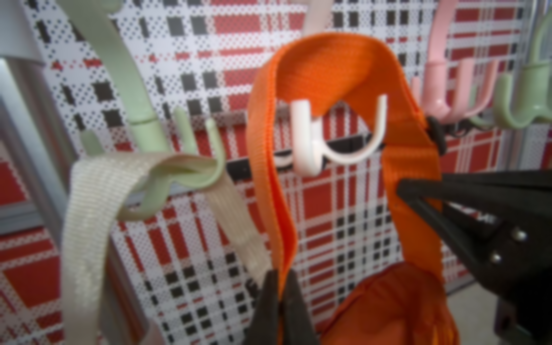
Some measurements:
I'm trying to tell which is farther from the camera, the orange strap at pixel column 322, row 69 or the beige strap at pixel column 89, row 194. The orange strap
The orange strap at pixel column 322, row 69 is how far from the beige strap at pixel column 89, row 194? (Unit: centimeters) 11.2 centimetres
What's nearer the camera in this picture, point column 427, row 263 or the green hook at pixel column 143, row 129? The green hook at pixel column 143, row 129
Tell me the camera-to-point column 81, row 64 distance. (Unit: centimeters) 25.2 centimetres
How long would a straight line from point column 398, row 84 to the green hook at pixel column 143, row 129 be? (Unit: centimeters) 14.5 centimetres
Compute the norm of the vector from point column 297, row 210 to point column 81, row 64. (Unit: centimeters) 39.7 centimetres
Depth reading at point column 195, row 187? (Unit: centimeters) 11.6 centimetres
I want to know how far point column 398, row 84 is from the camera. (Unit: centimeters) 11.5 centimetres
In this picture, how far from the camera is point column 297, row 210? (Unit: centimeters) 41.2 centimetres
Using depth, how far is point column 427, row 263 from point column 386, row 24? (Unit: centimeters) 37.9 centimetres
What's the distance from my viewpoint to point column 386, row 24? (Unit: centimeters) 35.7 centimetres
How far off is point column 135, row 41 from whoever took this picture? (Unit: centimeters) 26.1 centimetres
